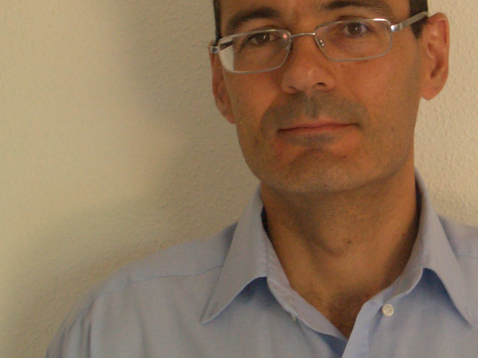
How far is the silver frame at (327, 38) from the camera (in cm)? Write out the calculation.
Edges: (209, 44), (428, 16)
Actual size ≈ 16.3 cm
Size in the image = √((428 − 209)² + (44 − 16)²) = 221 px
Focal length ≈ 1540 px
Depth = focal length × actual size / size in the image = 1540 × 16.3 / 221 = 113.6 cm
